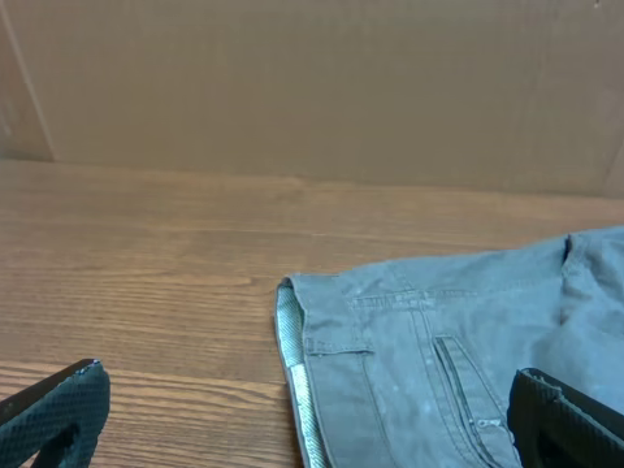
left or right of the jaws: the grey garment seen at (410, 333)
Right.
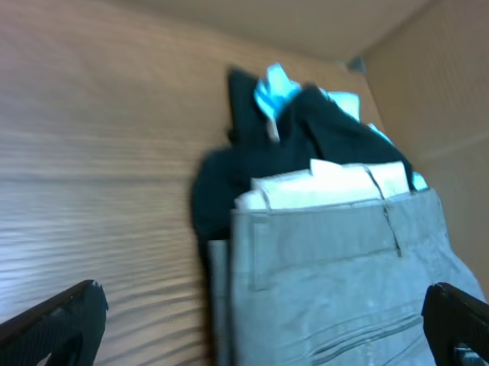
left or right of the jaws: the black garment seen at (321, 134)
Right.
